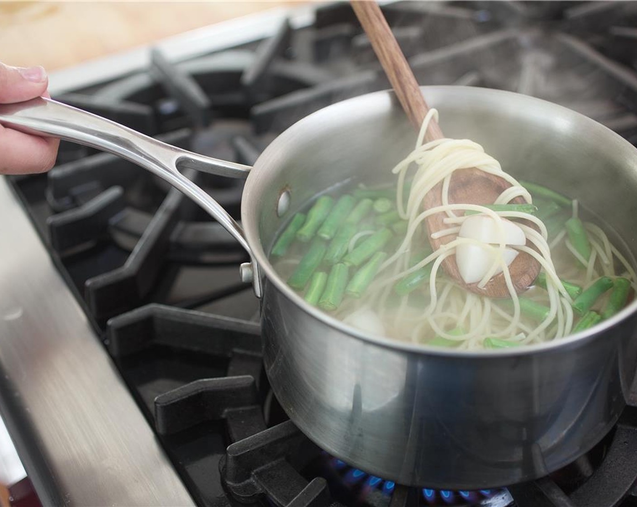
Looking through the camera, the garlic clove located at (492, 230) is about 51 centimeters away.
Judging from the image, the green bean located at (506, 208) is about 3 centimeters long.
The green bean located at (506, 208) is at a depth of 52 centimeters.
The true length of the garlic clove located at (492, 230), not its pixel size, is 3 centimeters.
